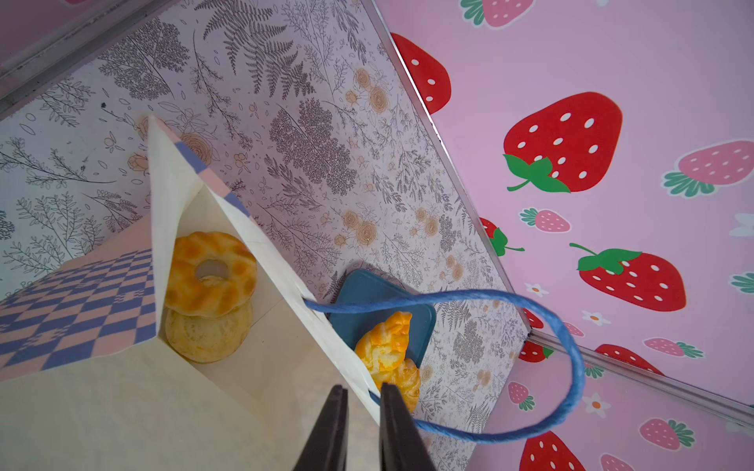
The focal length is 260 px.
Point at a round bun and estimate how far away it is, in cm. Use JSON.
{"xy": [192, 298], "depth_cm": 28.0}
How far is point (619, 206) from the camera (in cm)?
43.4
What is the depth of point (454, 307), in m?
0.625
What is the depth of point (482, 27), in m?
0.377
